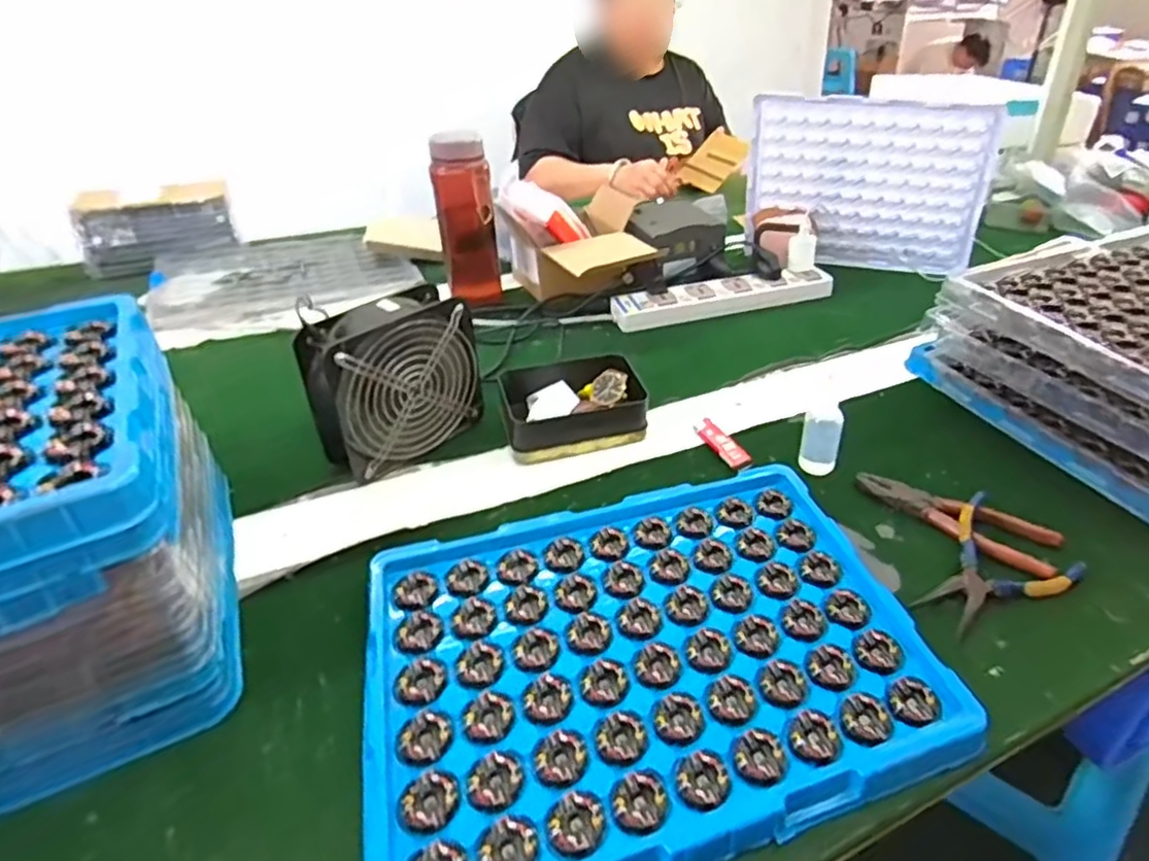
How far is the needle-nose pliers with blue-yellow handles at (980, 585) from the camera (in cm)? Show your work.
Edges: (958, 506), (1074, 587)
Actual span ≈ 11.3 cm
Span in the image = √((1074 - 958)² + (587 - 506)²) = 141 px
Focal length ≈ 680 px
Distance = focal length · actual span / span in the image = 680 · 11.3 / 141 = 54.5 cm
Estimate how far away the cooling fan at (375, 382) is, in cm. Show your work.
Edges: (310, 409), (478, 357)
Actual span ≈ 17.0 cm
Span in the image = √((478 - 310)² + (409 - 357)²) = 176 px
Distance = focal length · actual span / span in the image = 680 · 17.0 / 176 = 65.7 cm
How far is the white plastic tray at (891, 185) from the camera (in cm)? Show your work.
Edges: (746, 188), (991, 188)
Actual span ≈ 37.0 cm
Span in the image = 991 - 746 = 245 px
Distance = focal length · actual span / span in the image = 680 · 37.0 / 245 = 102.7 cm
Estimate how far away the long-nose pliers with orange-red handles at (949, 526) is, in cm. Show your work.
Edges: (858, 473), (1057, 547)
Actual span ≈ 18.6 cm
Span in the image = √((1057 - 858)² + (547 - 473)²) = 212 px
Distance = focal length · actual span / span in the image = 680 · 18.6 / 212 = 59.7 cm
